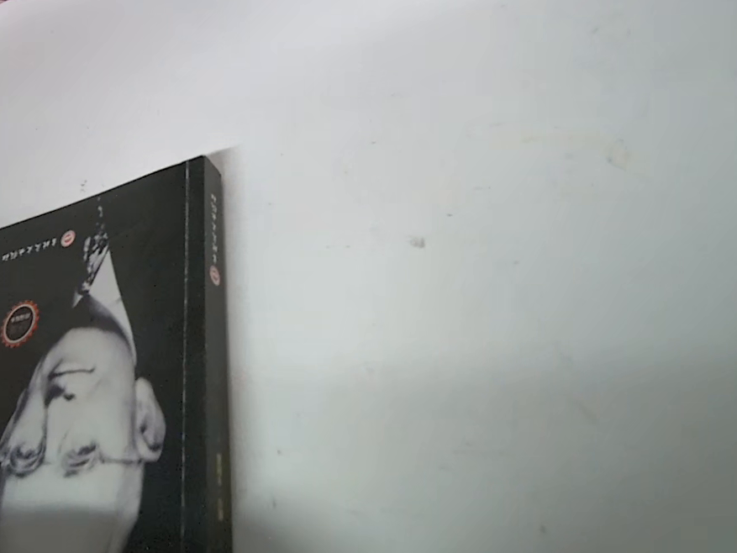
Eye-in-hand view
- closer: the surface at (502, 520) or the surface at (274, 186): surface at (502, 520)
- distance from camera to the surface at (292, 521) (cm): 14.0
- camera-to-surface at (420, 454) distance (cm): 14.0
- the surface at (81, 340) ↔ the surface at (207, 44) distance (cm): 14.0
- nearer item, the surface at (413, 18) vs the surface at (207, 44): surface at (413, 18)
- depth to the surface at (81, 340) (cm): 15.5
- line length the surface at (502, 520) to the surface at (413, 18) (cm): 14.6
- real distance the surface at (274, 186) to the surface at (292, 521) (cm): 9.0
